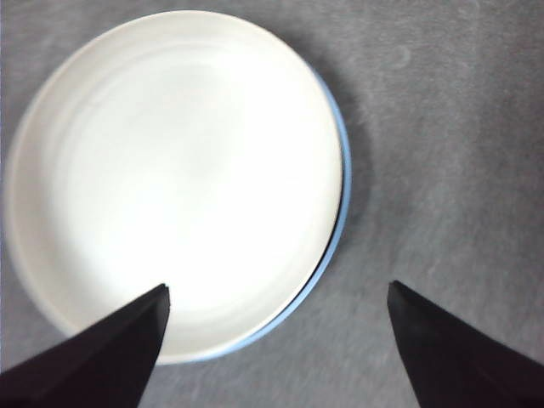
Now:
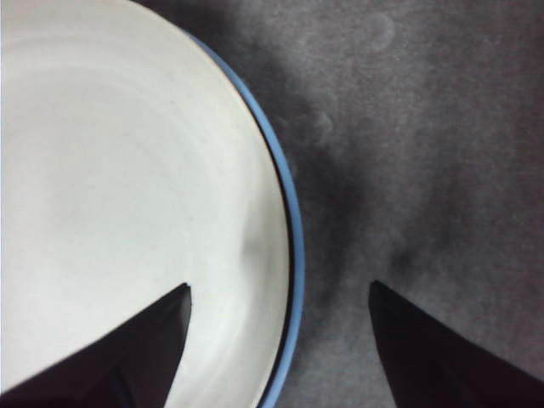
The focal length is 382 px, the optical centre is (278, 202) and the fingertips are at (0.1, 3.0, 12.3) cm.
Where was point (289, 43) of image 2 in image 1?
[343, 60]
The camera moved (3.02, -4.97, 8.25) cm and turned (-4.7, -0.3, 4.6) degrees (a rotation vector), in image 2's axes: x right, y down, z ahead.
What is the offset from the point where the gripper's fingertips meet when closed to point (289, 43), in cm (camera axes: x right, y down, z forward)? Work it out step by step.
Match in image 1: (343, 60)
Lens distortion: small
With the camera's turn undone = (343, 60) rotated by (4.7, 0.3, -4.6) degrees = (334, 18)
Parallax in x = 334 - 289 = 45 px
Pixels from centre = 334 - 278 = 56 px
Depth = (focal length * move right - pixels from centre * move ahead) / parallax = (382 * 3.02 - 56 * 8.25) / 45 = (1153.64 - 462) / 45 = 691.64 / 45 = 15.4 cm
Right of the camera = (x - centre x) * depth / focal length = (289 - 278) * 15.4 / 382 = 0.4 cm
Down from the camera = (y - centre y) * depth / focal length = (43 - 202) * 15.4 / 382 = -6.4 cm
From the fingertips = (right, down, depth) - fingertips = (0.4, -6.4, 15.4) - (0.1, 3.0, 12.3) = (0.3, -9.4, 3.1) cm
Is that point where the fingertips would close? no
